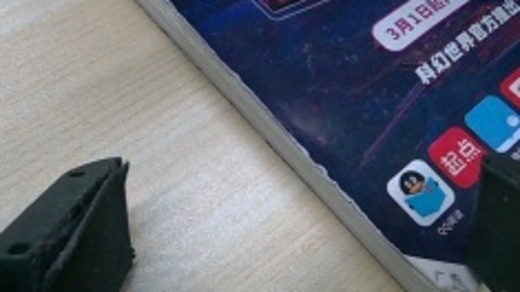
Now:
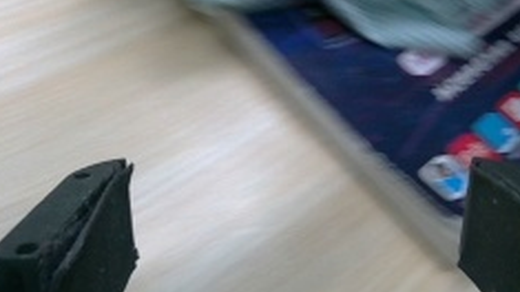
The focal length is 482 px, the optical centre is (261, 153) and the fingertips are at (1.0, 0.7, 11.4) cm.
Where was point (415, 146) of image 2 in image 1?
[385, 148]
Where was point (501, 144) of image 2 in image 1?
[504, 139]
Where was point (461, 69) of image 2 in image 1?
[457, 40]
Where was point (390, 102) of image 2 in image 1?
[356, 89]
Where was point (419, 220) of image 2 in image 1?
[382, 249]
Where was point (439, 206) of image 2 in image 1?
[410, 232]
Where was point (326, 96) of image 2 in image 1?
[255, 86]
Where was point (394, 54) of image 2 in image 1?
[369, 22]
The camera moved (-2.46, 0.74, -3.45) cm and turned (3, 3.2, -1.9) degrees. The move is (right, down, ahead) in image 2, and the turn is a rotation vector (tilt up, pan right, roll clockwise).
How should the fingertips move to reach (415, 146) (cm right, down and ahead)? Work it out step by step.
Match in image 1: (385, 148)
Lens distortion: small
Corrected for the turn = (385, 148) rotated by (-3, -3.2, 1.9) degrees = (356, 177)
Parallax in x = 356 - 415 = -59 px
Pixels from centre = 356 - 261 = 95 px
Depth = (focal length × move right - pixels from centre × move ahead) / parallax = (482 × (-2.46) - 95 × (-3.45)) / (-59) = (-1185.72 - (-327.75)) / (-59) = -857.97 / (-59) = 14.5 cm
Right of the camera = (x - centre x) × depth / focal length = (415 - 261) × 14.5 / 482 = 4.6 cm
Down from the camera = (y - centre y) × depth / focal length = (146 - 153) × 14.5 / 482 = -0.2 cm
Offset = (right, down, depth) - fingertips = (4.6, -0.2, 14.5) - (1.0, 0.7, 11.4) = (3.6, -0.9, 3.1) cm
Between the fingers? no
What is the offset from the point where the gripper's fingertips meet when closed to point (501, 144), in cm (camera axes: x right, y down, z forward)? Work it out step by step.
Match in image 1: (504, 139)
Lens distortion: small
Corrected for the turn = (504, 139) rotated by (-3, -3.2, 1.9) degrees = (471, 172)
Parallax in x = 471 - 501 = -30 px
Pixels from centre = 471 - 261 = 210 px
Depth = (focal length × move right - pixels from centre × move ahead) / parallax = (482 × (-2.46) - 210 × (-3.45)) / (-30) = (-1185.72 - (-724.5)) / (-30) = -461.22 / (-30) = 15.4 cm
Right of the camera = (x - centre x) × depth / focal length = (501 - 261) × 15.4 / 482 = 7.7 cm
Down from the camera = (y - centre y) × depth / focal length = (144 - 153) × 15.4 / 482 = -0.3 cm
Offset = (right, down, depth) - fingertips = (7.7, -0.3, 15.4) - (1.0, 0.7, 11.4) = (6.7, -1.0, 4.0) cm
Between the fingers? no
